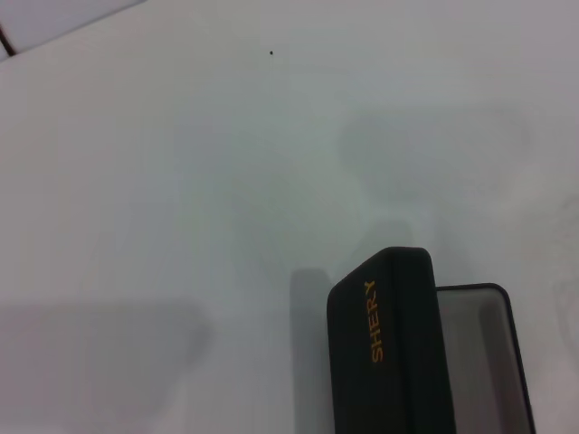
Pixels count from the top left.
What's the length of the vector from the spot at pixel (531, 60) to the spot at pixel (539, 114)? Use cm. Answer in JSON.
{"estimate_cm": 3.8}

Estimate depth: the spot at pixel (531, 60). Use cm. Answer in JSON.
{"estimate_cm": 33.1}

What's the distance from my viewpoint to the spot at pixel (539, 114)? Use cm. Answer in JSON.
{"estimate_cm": 31.6}

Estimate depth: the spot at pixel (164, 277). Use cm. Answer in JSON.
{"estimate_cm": 26.3}

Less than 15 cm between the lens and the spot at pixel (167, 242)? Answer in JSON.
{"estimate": false}

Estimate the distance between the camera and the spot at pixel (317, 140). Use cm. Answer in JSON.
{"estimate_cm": 29.8}

